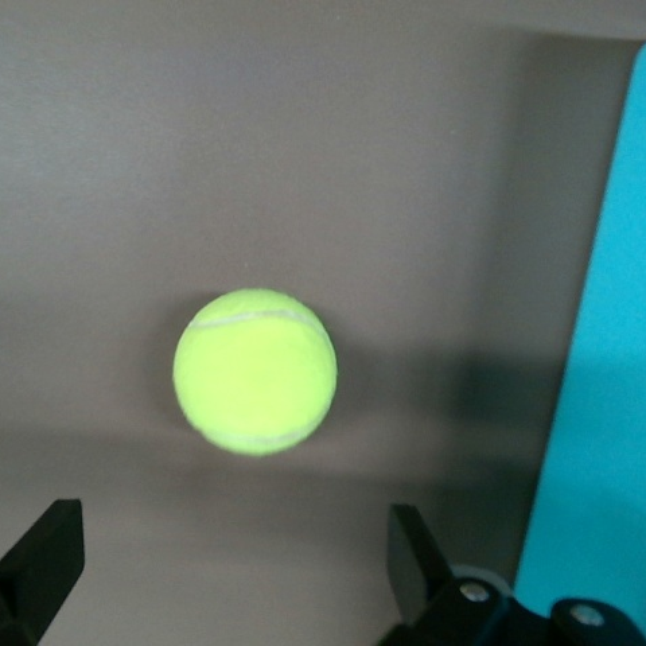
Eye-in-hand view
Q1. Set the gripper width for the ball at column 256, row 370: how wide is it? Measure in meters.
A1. 0.066 m

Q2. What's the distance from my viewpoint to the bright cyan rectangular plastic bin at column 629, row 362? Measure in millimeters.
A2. 205 mm

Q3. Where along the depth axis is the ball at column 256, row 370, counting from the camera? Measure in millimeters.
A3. 199 mm

